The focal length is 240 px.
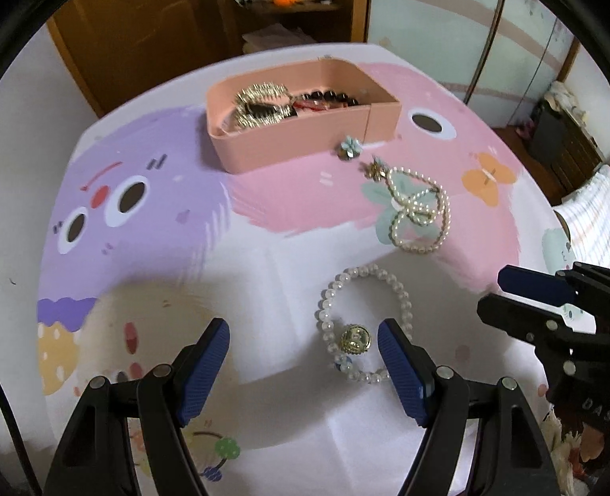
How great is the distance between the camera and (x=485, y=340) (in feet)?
0.464

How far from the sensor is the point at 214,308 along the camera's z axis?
0.530 feet

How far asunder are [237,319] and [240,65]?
0.420m

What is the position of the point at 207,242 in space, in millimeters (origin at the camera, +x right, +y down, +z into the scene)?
(-78, -5, 185)

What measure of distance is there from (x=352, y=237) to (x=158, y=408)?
0.164 meters

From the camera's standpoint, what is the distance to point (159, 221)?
0.197m

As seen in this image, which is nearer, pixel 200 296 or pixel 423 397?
pixel 423 397

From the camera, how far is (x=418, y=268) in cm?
17.0

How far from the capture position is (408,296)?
0.528ft

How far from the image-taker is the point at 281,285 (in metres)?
0.168

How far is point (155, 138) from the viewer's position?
256mm

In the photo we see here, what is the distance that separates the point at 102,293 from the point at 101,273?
22 millimetres

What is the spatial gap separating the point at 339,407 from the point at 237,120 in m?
0.260

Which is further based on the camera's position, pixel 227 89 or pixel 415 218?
pixel 227 89

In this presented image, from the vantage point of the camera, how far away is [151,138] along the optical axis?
257 mm

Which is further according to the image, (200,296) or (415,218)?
(415,218)

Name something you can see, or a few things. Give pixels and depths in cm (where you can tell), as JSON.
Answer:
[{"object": "pearl necklace", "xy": [420, 212]}, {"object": "pink box", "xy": [298, 141], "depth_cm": 20.4}, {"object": "pastel cartoon cloth", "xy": [282, 196], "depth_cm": 20.2}, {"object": "wooden cabinet", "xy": [163, 37]}, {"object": "gold charm", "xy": [356, 338], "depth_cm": 14.9}]

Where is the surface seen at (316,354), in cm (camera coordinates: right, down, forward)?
(0.8, 6.8, 14.7)
